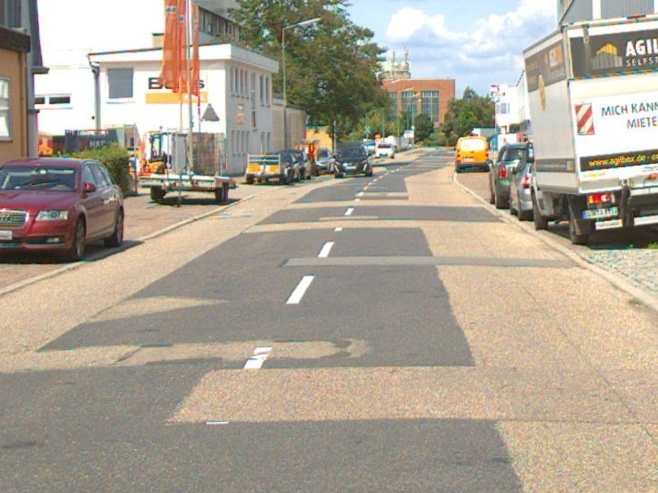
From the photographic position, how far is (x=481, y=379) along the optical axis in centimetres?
948

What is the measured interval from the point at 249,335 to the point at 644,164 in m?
10.7

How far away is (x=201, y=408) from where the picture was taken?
8.62 meters

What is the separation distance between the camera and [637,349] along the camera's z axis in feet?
36.1

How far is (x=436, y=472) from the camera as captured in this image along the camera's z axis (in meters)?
6.74

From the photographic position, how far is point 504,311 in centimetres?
1342

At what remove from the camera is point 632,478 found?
663cm

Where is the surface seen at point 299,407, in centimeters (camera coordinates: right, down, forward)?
(-17, 91, 865)

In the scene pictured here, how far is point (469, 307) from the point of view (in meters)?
13.7

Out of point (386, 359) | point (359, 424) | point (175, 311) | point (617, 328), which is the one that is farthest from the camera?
point (175, 311)

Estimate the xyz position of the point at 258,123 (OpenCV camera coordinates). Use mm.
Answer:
(-3880, -6534, 79838)

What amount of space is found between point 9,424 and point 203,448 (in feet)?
5.53

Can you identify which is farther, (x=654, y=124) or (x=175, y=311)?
(x=654, y=124)

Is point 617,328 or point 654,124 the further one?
point 654,124

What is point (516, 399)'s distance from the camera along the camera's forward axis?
872cm

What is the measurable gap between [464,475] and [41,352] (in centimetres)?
572

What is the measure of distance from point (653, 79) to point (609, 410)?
13346mm

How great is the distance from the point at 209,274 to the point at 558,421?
10.5m

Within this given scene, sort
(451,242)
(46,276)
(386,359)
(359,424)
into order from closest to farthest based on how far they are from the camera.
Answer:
1. (359,424)
2. (386,359)
3. (46,276)
4. (451,242)

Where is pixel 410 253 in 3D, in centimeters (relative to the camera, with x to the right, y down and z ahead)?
(117, 10, 2045)

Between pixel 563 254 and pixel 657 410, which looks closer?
pixel 657 410

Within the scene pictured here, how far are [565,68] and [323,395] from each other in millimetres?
12963

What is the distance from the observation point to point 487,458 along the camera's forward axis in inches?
275
